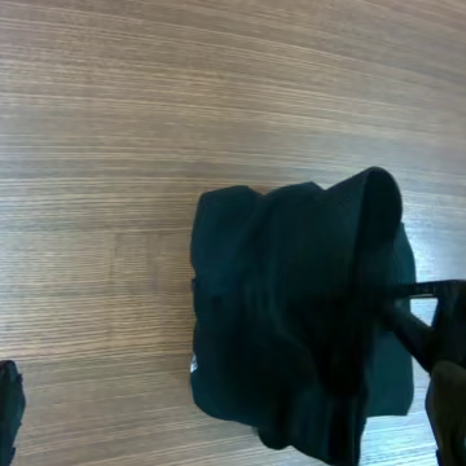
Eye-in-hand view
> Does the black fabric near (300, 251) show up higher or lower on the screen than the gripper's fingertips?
higher
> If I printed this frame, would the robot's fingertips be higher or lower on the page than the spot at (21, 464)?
higher
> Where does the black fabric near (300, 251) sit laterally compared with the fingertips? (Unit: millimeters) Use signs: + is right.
59
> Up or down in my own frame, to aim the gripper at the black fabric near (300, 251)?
down
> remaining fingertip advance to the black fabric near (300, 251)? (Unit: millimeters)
232
